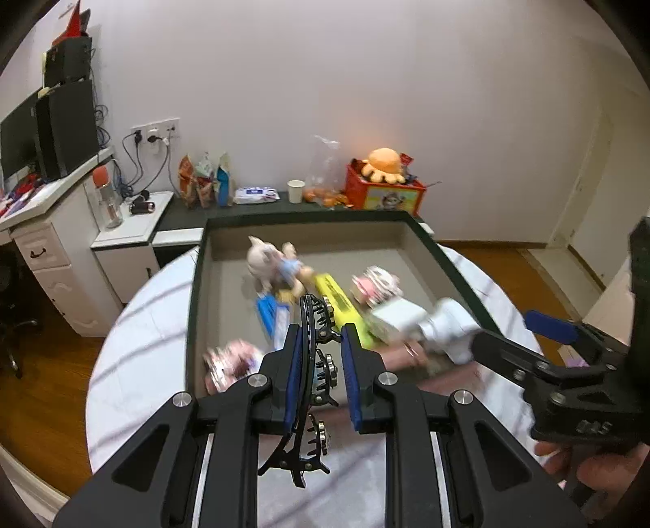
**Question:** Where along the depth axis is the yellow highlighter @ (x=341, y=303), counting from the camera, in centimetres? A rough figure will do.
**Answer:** 26 centimetres

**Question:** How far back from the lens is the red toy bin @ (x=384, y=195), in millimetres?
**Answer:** 1021 millimetres

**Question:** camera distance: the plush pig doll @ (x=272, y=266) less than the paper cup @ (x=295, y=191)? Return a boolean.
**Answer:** true

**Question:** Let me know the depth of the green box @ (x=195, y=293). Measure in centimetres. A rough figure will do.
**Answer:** 21 centimetres

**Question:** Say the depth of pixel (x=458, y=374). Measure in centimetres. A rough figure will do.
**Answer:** 18 centimetres

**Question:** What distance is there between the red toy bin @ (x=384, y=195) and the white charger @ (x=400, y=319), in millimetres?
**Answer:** 891 millimetres

